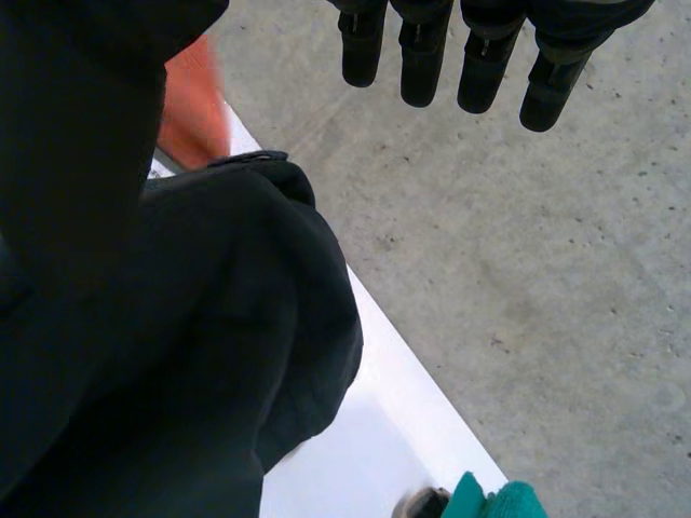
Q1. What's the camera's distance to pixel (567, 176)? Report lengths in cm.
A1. 52.9 cm

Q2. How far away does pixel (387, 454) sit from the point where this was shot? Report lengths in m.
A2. 0.409 m

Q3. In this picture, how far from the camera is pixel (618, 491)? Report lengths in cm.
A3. 54.1 cm

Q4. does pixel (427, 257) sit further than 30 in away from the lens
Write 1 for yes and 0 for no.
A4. 0

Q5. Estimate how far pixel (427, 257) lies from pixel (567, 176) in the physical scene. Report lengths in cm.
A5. 20.6 cm

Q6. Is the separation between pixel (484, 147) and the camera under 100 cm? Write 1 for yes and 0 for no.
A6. 1

